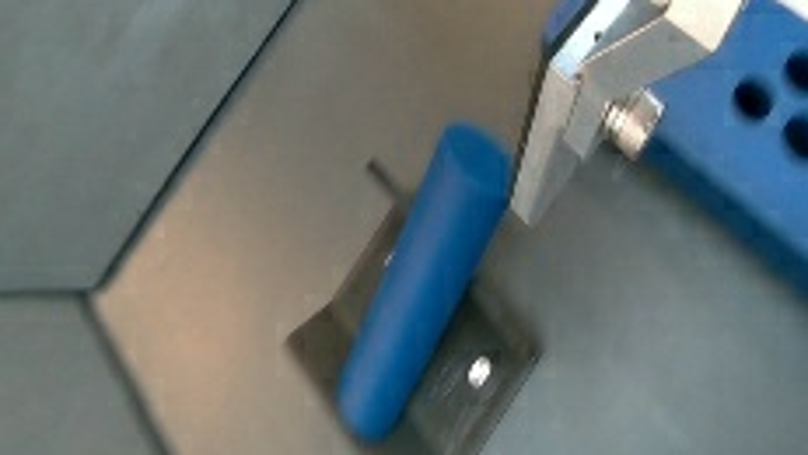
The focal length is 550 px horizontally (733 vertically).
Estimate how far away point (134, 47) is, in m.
0.412
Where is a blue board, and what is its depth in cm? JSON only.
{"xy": [746, 131], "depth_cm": 28.0}
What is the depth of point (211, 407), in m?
0.393
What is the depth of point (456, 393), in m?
0.339
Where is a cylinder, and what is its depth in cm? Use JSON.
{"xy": [459, 208], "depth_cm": 24.8}
